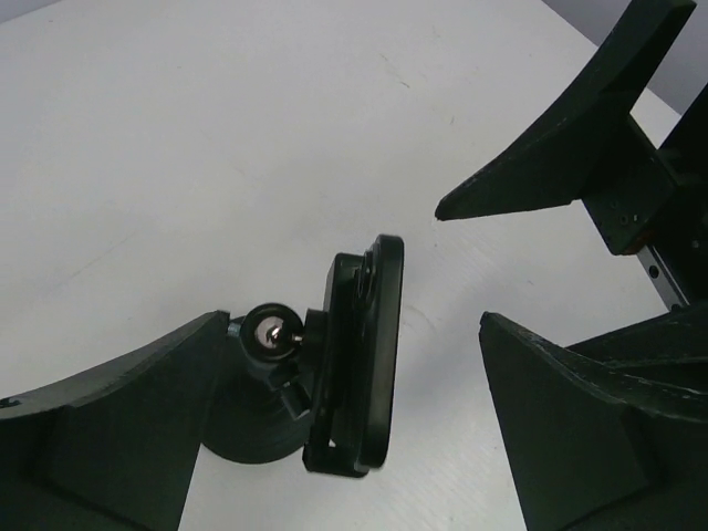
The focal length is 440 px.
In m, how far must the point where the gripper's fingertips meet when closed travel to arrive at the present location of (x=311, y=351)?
0.031

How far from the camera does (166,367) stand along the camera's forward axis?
0.342ft

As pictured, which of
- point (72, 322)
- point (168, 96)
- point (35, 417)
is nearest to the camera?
point (35, 417)

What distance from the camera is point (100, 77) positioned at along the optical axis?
40.6cm

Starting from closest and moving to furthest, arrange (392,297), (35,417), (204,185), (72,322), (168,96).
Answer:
1. (35,417)
2. (392,297)
3. (72,322)
4. (204,185)
5. (168,96)

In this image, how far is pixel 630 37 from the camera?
0.165 meters

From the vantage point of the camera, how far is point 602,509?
0.251 ft

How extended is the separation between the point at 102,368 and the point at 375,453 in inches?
2.82

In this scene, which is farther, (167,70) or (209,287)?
(167,70)

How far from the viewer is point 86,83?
1.314 ft

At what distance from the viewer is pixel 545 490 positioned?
3.86 inches

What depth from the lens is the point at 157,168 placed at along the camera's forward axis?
0.385 metres

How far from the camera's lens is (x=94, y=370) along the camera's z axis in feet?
0.312

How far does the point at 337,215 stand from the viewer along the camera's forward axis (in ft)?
1.335

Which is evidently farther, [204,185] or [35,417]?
[204,185]

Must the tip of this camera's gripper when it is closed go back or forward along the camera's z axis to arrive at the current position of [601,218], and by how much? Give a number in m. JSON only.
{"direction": "forward", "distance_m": 0.069}

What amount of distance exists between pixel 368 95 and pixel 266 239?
0.676 ft

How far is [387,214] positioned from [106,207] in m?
0.247

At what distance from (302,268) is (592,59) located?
0.262m

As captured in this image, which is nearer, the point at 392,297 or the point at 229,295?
the point at 392,297

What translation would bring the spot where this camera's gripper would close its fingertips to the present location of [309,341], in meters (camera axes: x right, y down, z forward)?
(-0.017, 0.010, 0.023)

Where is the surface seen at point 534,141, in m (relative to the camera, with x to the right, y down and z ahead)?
(0.079, -0.059, 0.193)

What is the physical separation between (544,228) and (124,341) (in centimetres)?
40.7

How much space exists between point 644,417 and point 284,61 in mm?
482

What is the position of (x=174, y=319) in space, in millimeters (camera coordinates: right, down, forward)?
(-144, 37, 341)

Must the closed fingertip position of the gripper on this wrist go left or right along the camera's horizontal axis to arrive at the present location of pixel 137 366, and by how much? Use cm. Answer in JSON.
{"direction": "left", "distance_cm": 4.7}

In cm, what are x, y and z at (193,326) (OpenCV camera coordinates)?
(-4.8, 1.6, 12.8)
